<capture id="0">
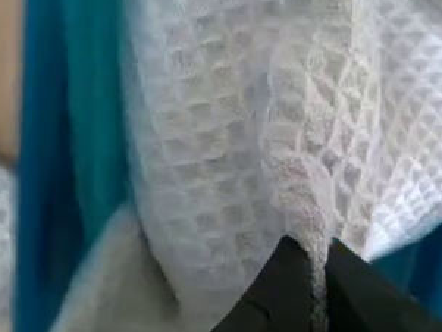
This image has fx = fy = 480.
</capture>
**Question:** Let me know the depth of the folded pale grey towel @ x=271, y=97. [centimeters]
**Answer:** around 12.1 cm

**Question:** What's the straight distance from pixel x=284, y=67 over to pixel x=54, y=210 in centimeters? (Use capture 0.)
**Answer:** around 8.4 cm

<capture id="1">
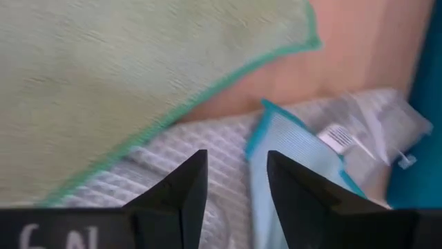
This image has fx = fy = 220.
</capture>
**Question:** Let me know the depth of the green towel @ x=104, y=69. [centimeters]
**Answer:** around 11.9 cm

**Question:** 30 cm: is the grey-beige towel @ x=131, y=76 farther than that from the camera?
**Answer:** no

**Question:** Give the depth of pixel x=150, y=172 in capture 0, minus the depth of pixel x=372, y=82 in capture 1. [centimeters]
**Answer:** -5.4 cm

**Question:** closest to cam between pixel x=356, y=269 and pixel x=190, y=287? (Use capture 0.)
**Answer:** pixel x=356, y=269

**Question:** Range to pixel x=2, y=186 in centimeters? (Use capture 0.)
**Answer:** around 15.6 cm

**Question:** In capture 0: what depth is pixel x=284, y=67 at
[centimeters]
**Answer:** around 12.2 cm

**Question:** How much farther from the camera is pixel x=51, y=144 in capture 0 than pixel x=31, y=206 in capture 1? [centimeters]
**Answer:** 3.5 cm

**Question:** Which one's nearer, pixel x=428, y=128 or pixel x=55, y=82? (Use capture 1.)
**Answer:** pixel x=55, y=82

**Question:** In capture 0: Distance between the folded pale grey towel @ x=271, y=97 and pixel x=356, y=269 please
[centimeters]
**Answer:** around 5.3 cm

